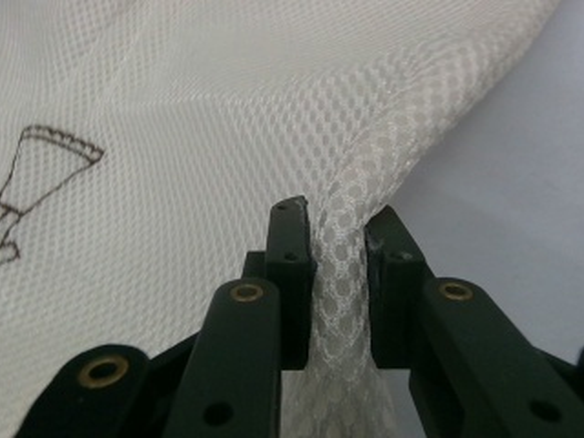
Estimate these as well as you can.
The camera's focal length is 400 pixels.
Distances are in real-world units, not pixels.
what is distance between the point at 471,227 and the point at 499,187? 1.9 centimeters
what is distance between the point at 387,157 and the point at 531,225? 7.0 centimeters
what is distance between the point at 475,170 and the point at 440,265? 4.0 centimeters
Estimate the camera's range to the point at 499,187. 14.2 centimeters
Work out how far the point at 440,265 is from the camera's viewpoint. 13.7 centimeters
